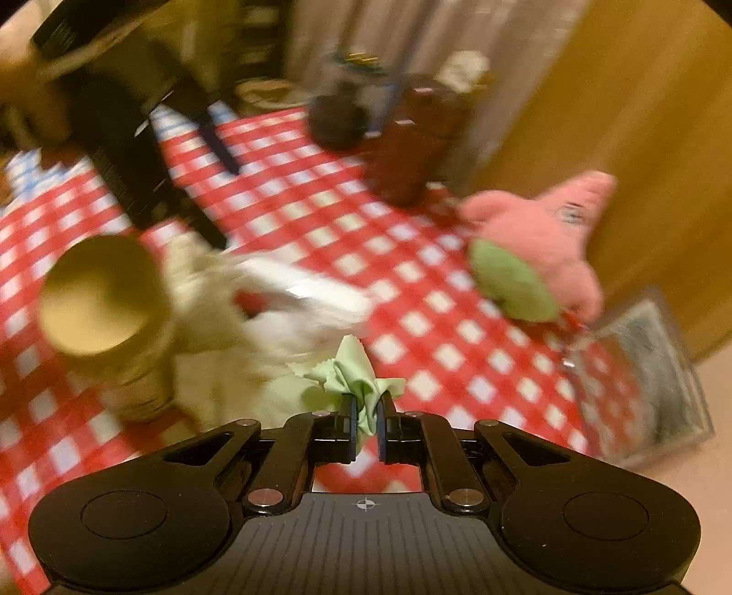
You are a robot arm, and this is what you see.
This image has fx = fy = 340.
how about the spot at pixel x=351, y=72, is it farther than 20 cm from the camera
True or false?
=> True
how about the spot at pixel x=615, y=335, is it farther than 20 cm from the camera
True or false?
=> True
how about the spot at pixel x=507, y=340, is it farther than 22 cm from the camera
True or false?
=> True
